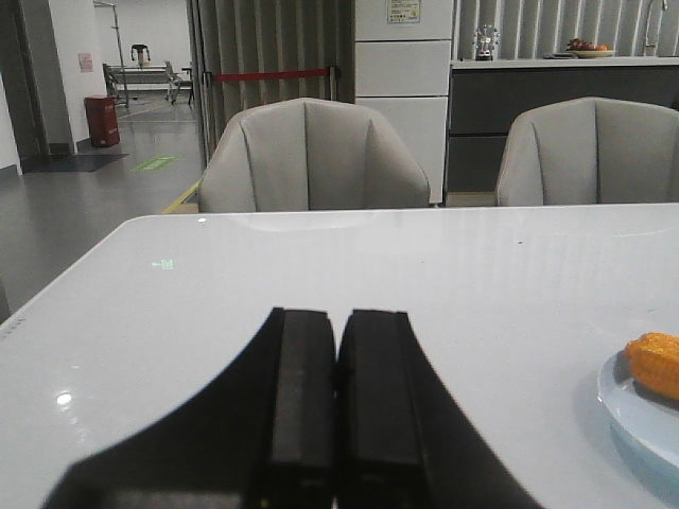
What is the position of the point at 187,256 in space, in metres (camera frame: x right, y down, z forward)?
(-0.216, 0.035, 0.734)

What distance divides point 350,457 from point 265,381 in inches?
0.78

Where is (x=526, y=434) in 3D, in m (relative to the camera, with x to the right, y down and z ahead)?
(0.135, 0.148, 0.381)

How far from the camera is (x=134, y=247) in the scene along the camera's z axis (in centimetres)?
77.1

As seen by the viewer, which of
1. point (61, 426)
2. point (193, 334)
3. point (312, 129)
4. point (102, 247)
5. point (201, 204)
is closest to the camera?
point (61, 426)

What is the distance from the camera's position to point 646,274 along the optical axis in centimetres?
64.3

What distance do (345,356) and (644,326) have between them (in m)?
0.52

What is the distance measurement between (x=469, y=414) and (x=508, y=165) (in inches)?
28.98

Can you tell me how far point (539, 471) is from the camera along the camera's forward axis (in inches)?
13.66

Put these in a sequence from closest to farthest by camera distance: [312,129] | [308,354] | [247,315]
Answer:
[308,354] → [247,315] → [312,129]

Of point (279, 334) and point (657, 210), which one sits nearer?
point (279, 334)

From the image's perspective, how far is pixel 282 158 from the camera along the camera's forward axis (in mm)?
1177

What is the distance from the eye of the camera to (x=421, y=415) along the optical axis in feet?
0.27

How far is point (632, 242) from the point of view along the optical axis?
0.75 meters

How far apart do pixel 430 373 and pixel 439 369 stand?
386mm

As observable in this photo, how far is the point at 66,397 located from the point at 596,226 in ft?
2.45

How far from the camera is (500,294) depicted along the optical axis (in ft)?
1.96

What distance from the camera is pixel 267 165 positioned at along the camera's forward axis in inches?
45.67

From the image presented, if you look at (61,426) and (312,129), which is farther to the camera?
(312,129)

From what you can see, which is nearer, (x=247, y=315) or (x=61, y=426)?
(x=61, y=426)

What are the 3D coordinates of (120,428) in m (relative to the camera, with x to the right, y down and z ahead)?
(-0.166, 0.149, 0.395)

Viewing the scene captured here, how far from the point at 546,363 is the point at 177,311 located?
0.38 m

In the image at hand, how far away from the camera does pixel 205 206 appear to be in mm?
1048
